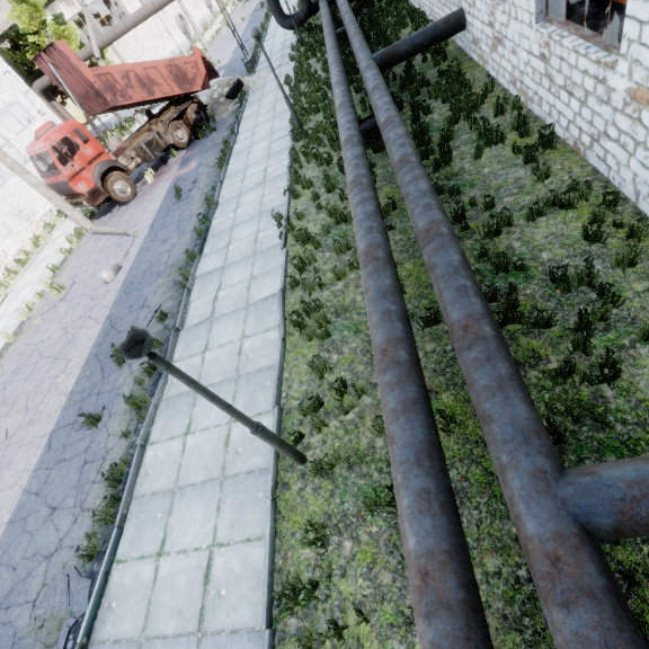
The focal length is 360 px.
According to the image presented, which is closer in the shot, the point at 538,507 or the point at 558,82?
the point at 538,507

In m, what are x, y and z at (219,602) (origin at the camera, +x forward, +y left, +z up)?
(4.88, 1.42, -3.77)

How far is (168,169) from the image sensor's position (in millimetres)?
18665

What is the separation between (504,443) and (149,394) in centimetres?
749

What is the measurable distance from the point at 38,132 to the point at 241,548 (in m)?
19.0

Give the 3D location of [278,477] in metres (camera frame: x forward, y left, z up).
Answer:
(5.62, 0.70, -2.39)

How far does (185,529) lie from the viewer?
579 cm

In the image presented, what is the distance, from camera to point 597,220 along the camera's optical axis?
5.88 m

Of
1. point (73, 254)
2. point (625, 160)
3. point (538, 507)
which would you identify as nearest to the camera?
point (538, 507)

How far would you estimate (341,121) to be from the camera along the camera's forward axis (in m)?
9.67

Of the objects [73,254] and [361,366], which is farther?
[73,254]

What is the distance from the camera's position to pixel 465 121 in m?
9.49

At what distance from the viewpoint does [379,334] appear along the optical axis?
190 inches

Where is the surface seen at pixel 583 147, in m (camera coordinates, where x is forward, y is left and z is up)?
(6.80, -4.95, 3.39)

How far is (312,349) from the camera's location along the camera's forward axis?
6932mm

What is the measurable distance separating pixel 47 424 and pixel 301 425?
7.44m

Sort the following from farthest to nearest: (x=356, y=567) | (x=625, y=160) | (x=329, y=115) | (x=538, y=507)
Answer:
(x=329, y=115) → (x=625, y=160) → (x=356, y=567) → (x=538, y=507)

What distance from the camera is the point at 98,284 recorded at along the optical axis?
529 inches

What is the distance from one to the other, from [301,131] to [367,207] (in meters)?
8.37

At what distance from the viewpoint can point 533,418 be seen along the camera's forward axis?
344cm

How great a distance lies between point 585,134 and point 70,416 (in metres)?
12.8

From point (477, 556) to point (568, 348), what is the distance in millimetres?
2842

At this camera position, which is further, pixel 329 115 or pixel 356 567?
pixel 329 115
